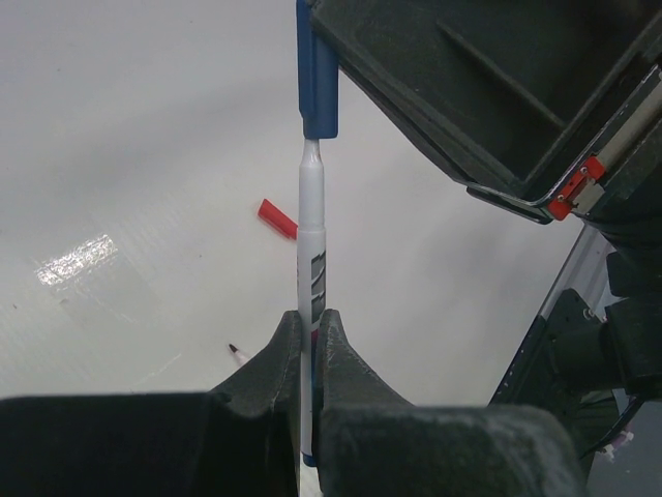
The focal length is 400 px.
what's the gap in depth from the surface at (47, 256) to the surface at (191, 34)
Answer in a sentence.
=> Relative to the camera, the surface at (191, 34) is deeper than the surface at (47, 256) by 12.1 cm.
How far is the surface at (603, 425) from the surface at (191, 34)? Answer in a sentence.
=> From the surface at (603, 425) to the surface at (191, 34) it is 57.2 cm.
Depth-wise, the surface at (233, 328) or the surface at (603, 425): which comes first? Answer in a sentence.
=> In the depth comparison of the surface at (233, 328) and the surface at (603, 425), the closer one is the surface at (233, 328).
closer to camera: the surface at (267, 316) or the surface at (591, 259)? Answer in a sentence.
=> Comparing the surface at (267, 316) and the surface at (591, 259), the smaller distance from the camera belongs to the surface at (267, 316).
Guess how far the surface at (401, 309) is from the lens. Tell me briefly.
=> The surface at (401, 309) is at a depth of 36.8 cm.
